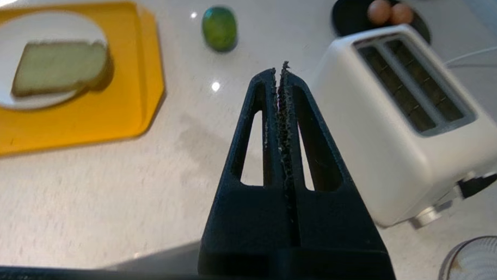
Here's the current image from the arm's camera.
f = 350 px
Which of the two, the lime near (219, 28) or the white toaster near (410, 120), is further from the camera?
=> In this photo, of the lime near (219, 28) and the white toaster near (410, 120), the more distant one is the lime.
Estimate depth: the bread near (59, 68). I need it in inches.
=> The bread near (59, 68) appears at a camera distance of 21.0 in.
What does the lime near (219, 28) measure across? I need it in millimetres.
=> The true width of the lime near (219, 28) is 62 mm.
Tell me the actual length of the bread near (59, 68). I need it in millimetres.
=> Based on the photo, the length of the bread near (59, 68) is estimated at 139 mm.
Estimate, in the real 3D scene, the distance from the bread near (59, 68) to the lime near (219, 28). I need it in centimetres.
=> As the crow flies, the bread near (59, 68) to the lime near (219, 28) is 25.9 cm.
